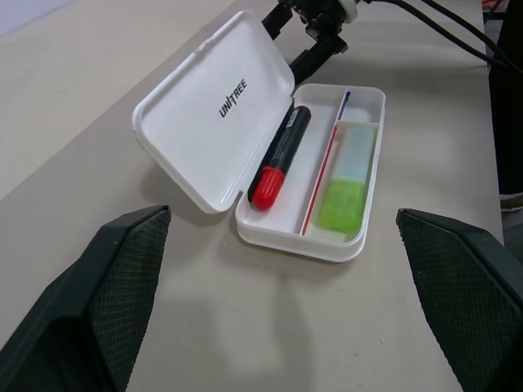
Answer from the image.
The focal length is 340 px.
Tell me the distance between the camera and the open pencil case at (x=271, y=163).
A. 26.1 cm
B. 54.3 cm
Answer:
A
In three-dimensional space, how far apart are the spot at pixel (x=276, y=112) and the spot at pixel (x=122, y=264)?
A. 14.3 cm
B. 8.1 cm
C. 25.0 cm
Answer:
C
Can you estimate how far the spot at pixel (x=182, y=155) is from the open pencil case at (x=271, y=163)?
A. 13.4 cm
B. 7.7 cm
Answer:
B
